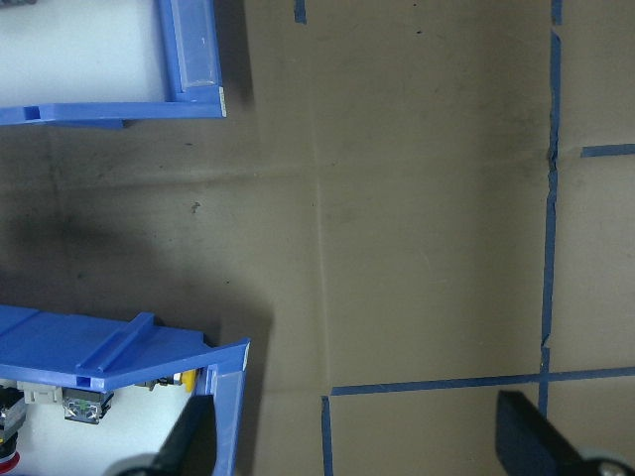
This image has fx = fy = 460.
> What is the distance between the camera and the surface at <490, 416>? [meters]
approximately 0.50m
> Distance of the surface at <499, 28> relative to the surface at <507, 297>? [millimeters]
approximately 264mm
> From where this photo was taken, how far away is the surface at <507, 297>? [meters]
approximately 0.48m
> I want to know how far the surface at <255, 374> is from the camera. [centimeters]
approximately 49cm
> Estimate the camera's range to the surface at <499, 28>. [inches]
approximately 17in
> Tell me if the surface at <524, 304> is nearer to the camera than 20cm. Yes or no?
no
